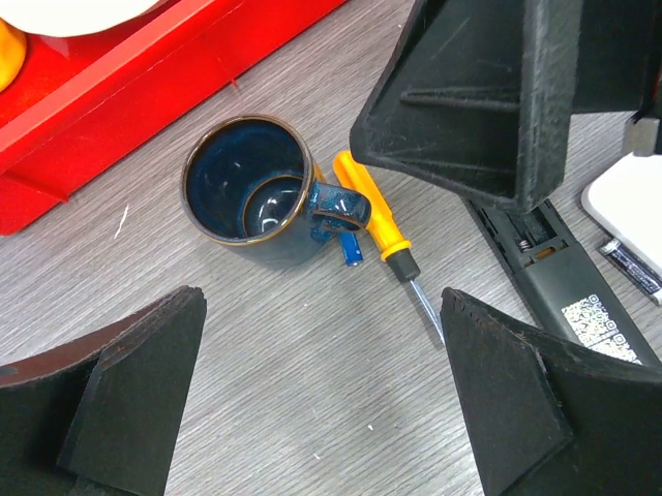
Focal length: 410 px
What's the z-distance of the surface at (234, 395) from the camera?
a: 17 inches b: 32 inches c: 9 inches d: 5 inches
c
Please report the distance between the lens and the surface at (622, 98).
a: 6 inches b: 8 inches
a
How far is the surface at (583, 475) from me, looking through this camera?
a: 3 inches b: 13 inches c: 6 inches d: 28 inches
a
What depth does the camera see the surface at (288, 312) at?
a: 10 inches b: 15 inches
a
Using depth, how far is the surface at (402, 471) from the surface at (622, 98)?
a: 2 inches b: 1 inch c: 8 inches d: 4 inches
c
Is it the surface at (563, 460) or the surface at (402, 471) that's closer to the camera?
a: the surface at (402, 471) b: the surface at (563, 460)
b
